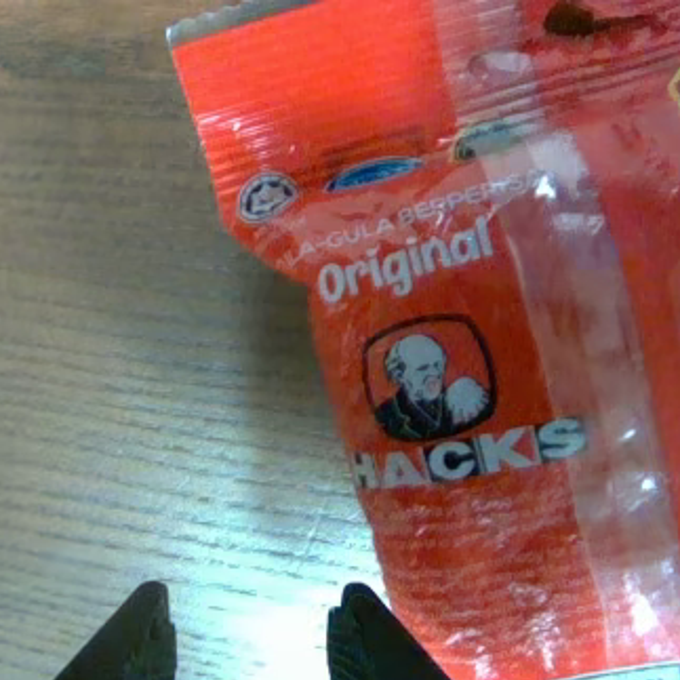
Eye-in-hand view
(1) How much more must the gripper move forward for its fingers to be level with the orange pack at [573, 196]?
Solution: 0.7 inches
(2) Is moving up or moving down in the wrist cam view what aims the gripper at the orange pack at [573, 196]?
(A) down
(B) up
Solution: B
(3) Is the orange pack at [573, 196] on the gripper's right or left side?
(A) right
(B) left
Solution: A
